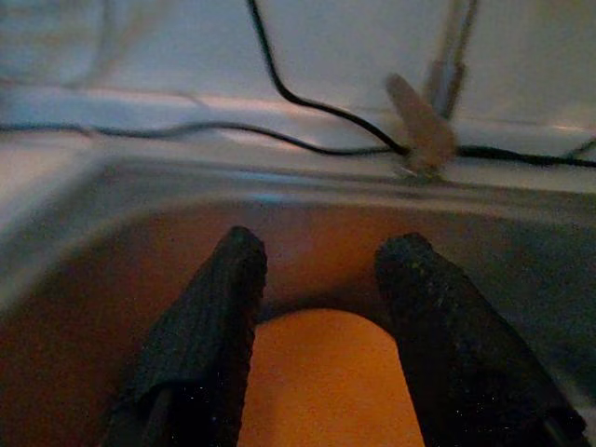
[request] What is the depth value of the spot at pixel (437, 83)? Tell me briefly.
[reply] Its depth is about 0.319 meters.
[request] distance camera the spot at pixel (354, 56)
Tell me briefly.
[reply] It's roughly 0.315 meters from the lens.
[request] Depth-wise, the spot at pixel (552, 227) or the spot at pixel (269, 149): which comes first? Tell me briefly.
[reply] The spot at pixel (552, 227) is closer.
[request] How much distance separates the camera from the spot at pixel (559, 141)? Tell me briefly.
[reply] Looks like 0.348 meters.
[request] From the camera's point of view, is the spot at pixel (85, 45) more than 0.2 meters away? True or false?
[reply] true
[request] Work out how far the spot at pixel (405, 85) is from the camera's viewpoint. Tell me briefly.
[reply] Around 0.322 meters.
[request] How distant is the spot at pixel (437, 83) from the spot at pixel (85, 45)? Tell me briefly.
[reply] They're about 0.308 meters apart.
